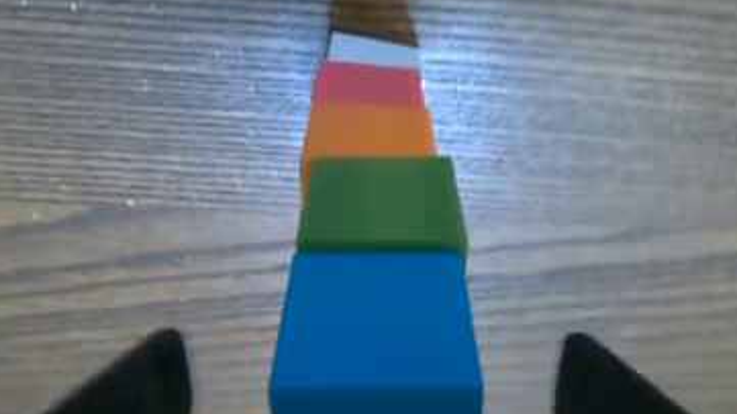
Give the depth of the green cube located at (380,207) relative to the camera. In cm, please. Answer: About 11 cm
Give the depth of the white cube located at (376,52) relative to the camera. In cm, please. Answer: About 19 cm
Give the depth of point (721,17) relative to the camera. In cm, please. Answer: About 18 cm
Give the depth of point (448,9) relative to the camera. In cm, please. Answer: About 18 cm
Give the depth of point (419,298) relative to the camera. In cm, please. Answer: About 10 cm
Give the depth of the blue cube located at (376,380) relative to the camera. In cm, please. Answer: About 9 cm
